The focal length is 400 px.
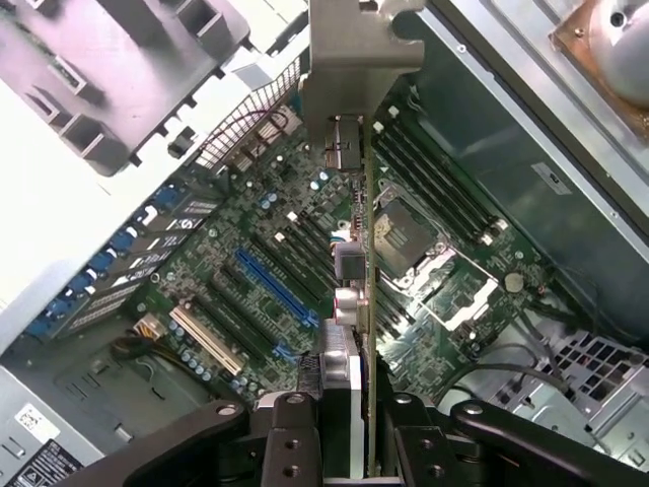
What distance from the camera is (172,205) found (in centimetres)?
27.3

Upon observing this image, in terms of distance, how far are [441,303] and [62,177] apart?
39.7cm

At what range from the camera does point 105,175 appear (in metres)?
0.393

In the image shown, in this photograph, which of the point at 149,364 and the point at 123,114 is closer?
the point at 149,364

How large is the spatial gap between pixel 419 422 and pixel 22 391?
0.258 meters

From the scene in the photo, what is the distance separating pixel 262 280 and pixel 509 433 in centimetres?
30.7

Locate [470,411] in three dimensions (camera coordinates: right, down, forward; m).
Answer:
(0.037, 0.041, 0.101)

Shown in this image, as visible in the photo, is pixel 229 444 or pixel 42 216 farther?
pixel 42 216

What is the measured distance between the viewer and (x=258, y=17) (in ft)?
1.287

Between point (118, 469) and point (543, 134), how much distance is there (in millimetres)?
261

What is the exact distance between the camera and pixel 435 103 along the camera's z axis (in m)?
0.325

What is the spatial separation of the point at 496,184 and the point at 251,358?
282mm

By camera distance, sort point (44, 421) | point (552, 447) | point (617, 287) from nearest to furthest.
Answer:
point (552, 447)
point (44, 421)
point (617, 287)

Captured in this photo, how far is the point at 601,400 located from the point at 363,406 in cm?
32.0

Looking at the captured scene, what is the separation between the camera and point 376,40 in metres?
0.088

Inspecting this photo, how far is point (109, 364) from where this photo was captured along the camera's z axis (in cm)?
31.6

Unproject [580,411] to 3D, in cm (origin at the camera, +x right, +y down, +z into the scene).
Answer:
(22.0, 14.0, 33.7)

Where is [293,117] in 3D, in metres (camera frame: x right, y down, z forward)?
(-0.026, -0.115, 0.351)

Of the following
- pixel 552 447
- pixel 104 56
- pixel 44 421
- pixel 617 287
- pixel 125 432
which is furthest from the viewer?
pixel 104 56

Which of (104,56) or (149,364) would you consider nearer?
(149,364)

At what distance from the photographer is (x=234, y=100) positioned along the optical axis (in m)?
0.230

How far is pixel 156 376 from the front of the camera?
1.154ft

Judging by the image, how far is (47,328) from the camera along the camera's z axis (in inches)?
10.60
